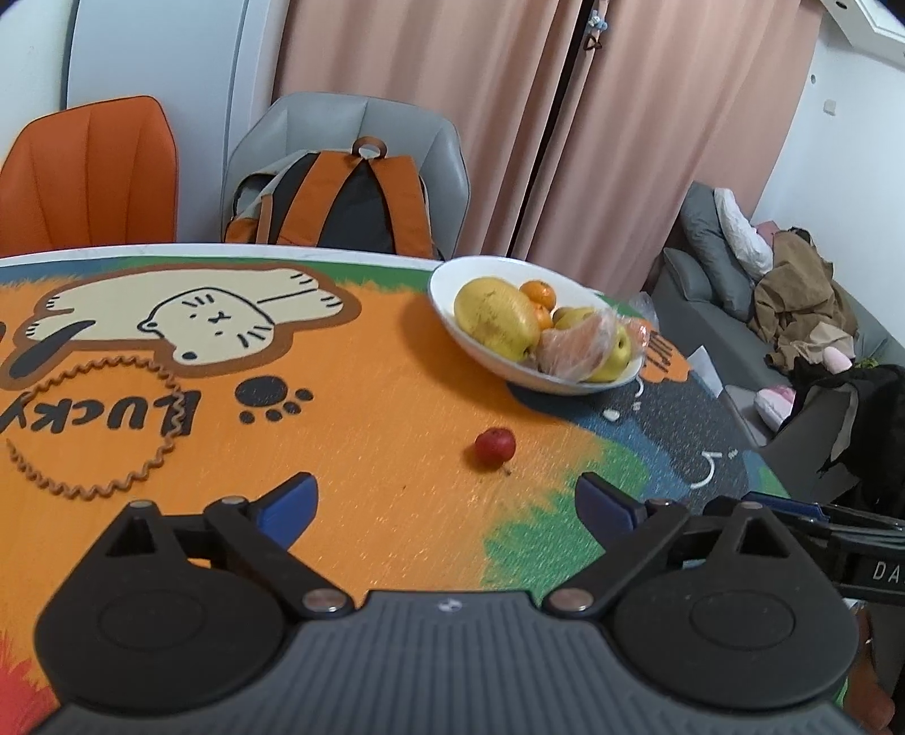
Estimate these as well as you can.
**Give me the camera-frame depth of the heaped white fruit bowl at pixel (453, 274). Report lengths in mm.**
About 390 mm.

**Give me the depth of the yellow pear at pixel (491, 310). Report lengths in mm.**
About 305 mm.

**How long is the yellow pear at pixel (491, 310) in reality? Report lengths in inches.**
About 2.9 in.

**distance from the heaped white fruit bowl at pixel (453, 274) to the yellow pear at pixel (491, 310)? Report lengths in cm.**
About 10.1 cm.

